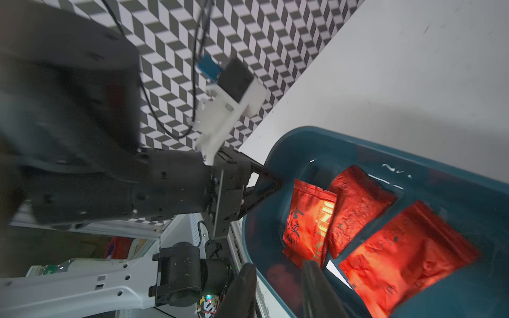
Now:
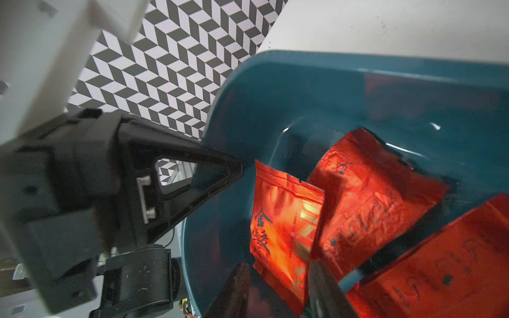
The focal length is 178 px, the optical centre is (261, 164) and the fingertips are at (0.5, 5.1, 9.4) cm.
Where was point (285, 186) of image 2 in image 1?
[313, 193]
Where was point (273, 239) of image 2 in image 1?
[303, 226]
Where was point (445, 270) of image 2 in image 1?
[394, 234]
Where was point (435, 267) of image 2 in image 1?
[390, 233]
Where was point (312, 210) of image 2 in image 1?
[329, 206]
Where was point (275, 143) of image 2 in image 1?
[302, 169]
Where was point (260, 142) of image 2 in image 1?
[294, 168]
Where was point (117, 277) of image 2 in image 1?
[167, 264]
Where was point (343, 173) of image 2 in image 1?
[345, 187]
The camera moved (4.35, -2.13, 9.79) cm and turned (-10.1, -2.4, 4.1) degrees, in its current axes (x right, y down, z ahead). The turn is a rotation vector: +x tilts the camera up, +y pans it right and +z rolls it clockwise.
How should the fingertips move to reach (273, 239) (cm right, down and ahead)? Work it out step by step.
Same point in image 1: (303, 226)
Lens distortion: small
Without the rotation = (303, 226) rotated by (10.1, 2.4, -4.1) degrees = (312, 190)
Disparity in y = 190 - 239 = -49 px
Pixels from centre = 190 - 164 = 26 px
Depth = (focal length · move down - pixels from centre · move ahead) / disparity = (178 · (-2.13) - 26 · 9.79) / (-49) = (-379.14 - 254.54) / (-49) = -633.68 / (-49) = 12.9 cm
Right of the camera ≈ 0.8 cm
Down from the camera ≈ 5.1 cm
Offset = (right, down, depth) - fingertips = (0.8, 5.1, 12.9) - (0.5, 5.1, 9.4) = (0.3, 0.0, 3.5) cm
If I closed now, would that point be between the fingertips? no
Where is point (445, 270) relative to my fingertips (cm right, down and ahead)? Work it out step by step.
Same point in image 1: (394, 234)
Lens distortion: small
Without the rotation = (394, 234) rotated by (10.1, 2.4, -4.1) degrees = (403, 192)
Disparity in y = 192 - 270 = -78 px
Pixels from centre = 192 - 164 = 28 px
Depth = (focal length · move down - pixels from centre · move ahead) / disparity = (178 · (-2.13) - 28 · 9.79) / (-78) = (-379.14 - 274.12) / (-78) = -653.26 / (-78) = 8.4 cm
Right of the camera ≈ 8.7 cm
Down from the camera ≈ 4.7 cm
Offset = (right, down, depth) - fingertips = (8.7, 4.7, 8.4) - (0.5, 5.1, 9.4) = (8.2, -0.4, -1.0) cm
If I closed now, would that point be between the fingertips? no
